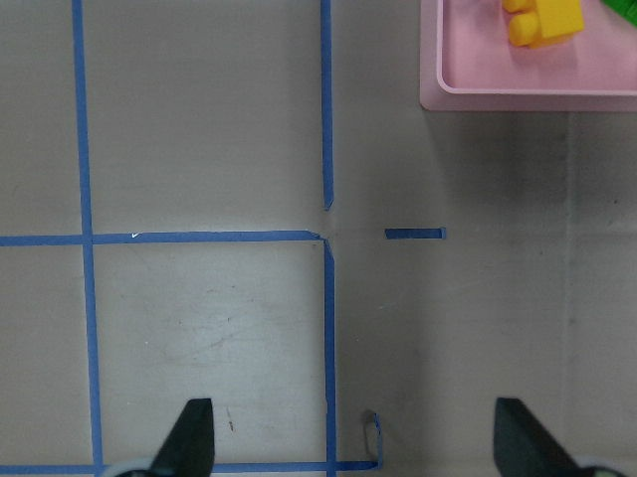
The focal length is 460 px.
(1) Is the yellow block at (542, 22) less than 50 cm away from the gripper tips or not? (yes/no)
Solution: yes
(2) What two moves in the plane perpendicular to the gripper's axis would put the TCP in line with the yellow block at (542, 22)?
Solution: 18.3 cm right / 22.2 cm up
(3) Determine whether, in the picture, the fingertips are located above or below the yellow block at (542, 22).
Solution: below
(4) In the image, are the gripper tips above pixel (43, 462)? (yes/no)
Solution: yes
